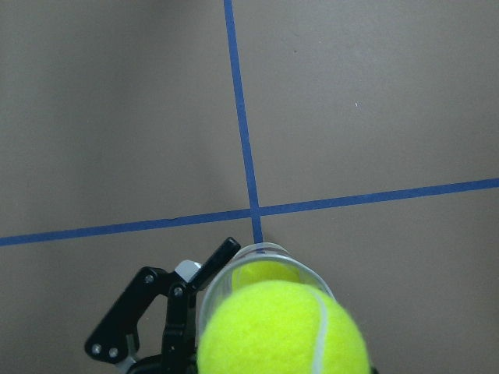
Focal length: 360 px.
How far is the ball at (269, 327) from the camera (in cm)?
15.4
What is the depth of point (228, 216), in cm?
40.7
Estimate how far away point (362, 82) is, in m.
0.42
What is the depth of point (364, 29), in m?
0.43
